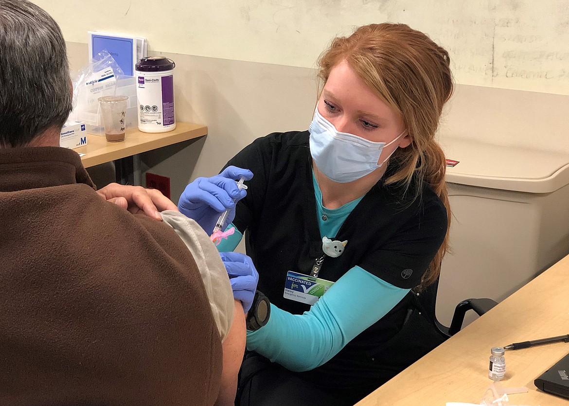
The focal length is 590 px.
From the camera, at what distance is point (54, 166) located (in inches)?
25.9

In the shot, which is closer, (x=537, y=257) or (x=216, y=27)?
(x=537, y=257)

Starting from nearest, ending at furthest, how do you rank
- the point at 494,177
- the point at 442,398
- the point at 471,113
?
the point at 442,398 < the point at 494,177 < the point at 471,113

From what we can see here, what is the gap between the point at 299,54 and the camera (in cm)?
222

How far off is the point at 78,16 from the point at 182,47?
60 cm

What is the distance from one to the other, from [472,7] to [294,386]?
1.27 meters

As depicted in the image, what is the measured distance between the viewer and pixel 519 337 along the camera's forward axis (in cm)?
116

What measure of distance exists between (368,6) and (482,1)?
0.39m

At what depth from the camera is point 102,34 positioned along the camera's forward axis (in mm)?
2639

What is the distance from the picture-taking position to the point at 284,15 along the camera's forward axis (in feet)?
7.27

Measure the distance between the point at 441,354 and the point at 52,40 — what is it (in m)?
0.85

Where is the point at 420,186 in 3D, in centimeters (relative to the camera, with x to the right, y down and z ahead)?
(31, -4, 137)

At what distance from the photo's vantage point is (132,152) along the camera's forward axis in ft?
7.32

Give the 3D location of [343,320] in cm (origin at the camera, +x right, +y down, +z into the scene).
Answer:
(12, 25, 124)

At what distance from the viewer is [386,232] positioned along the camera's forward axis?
1340mm

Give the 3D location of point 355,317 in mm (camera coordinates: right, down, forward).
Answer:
(150, 240, 1246)

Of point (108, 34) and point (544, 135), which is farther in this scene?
point (108, 34)

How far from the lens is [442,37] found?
75.3 inches

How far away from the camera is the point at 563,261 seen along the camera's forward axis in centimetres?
154

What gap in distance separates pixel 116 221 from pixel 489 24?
1.53 m

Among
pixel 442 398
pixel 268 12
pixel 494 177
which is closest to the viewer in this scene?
pixel 442 398

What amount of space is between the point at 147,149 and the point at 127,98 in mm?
224
